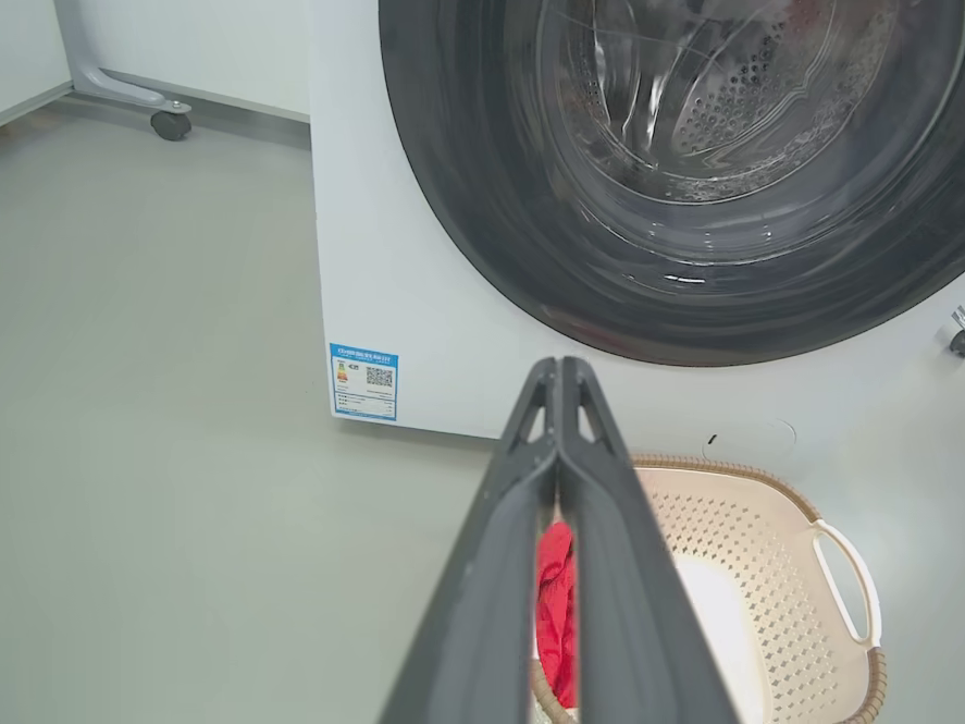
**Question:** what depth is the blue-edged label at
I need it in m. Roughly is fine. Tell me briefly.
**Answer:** Approximately 0.55 metres.

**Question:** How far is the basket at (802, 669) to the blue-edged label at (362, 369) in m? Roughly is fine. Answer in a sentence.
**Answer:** It's about 0.51 metres.

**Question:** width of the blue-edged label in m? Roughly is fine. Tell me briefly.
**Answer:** Somewhere near 0.07 metres.

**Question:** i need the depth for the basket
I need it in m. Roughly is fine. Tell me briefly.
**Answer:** Roughly 0.47 metres from the viewpoint.

